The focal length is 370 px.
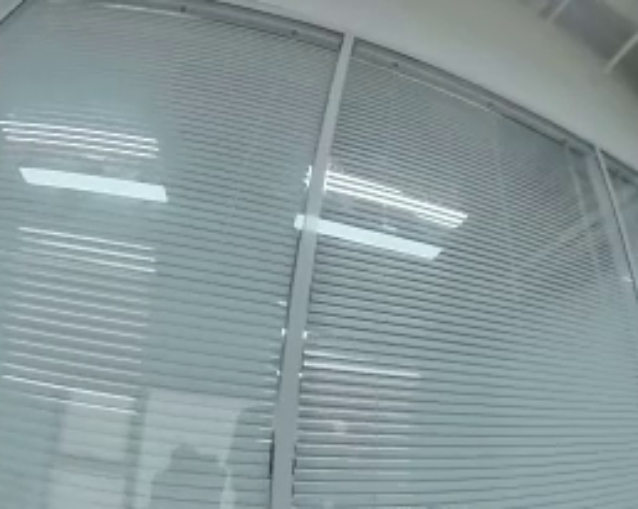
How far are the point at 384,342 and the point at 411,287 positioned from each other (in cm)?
15.0

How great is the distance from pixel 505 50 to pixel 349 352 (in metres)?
1.61

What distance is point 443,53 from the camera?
4.458 ft

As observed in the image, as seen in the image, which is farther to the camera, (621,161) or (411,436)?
(621,161)

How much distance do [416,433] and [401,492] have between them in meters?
0.12

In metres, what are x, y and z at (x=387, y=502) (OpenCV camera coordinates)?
(0.101, 0.448, 0.575)

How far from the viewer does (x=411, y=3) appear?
1.51 meters

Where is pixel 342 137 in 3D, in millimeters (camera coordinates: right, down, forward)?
(54, -310, 1003)

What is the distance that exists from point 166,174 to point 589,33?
8.680 ft

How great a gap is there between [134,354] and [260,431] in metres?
0.26

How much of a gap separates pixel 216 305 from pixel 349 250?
30.0 cm

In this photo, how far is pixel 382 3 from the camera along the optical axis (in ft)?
4.74

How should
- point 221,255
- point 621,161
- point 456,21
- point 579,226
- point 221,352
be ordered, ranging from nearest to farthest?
point 221,352
point 221,255
point 579,226
point 621,161
point 456,21

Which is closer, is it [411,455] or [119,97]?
[411,455]

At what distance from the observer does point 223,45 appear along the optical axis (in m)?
1.10

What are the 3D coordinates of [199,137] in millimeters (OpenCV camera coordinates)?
(-285, -276, 912)

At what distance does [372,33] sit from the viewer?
1.29 meters

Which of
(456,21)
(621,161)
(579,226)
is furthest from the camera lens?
(456,21)

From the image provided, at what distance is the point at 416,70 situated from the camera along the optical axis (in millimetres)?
1246

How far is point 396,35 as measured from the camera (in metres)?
1.33

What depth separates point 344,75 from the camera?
1117 mm

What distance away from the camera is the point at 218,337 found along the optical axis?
0.69 metres

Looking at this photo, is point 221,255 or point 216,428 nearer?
point 216,428
